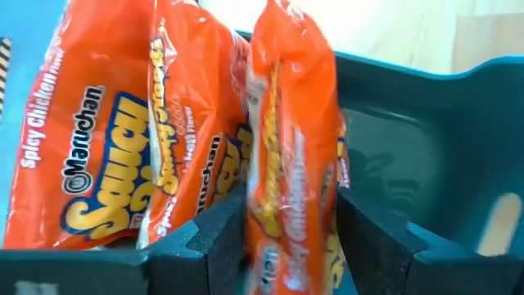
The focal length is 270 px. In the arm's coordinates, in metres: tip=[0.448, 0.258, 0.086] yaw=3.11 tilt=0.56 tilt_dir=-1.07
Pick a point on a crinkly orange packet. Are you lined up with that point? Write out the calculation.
Crinkly orange packet: at (201, 138)
Where the gripper would land: (288, 196)
Gap right in the picture ~ -0.026 m
Gap up in the picture ~ 0.021 m
Picture right, in the arm's axes = (cos(yaw), sin(yaw)) = (cos(3.11), sin(3.11)) = (-1.000, 0.032)
Picture up, in the arm's axes = (-sin(yaw), cos(yaw)) = (-0.032, -1.000)
Move = gap right * picture right + gap up * picture up = -0.026 * (-1.000, 0.032) + 0.021 * (-0.032, -1.000) = (0.025, -0.022) m
Target = tip + move = (0.448, 0.258) + (0.025, -0.022) = (0.473, 0.236) m
Length of the move = sqrt(0.025**2 + (-0.022)**2) = 0.033 m
Lined up (within 0.02 m)? 0.033 >= 0.02, so no
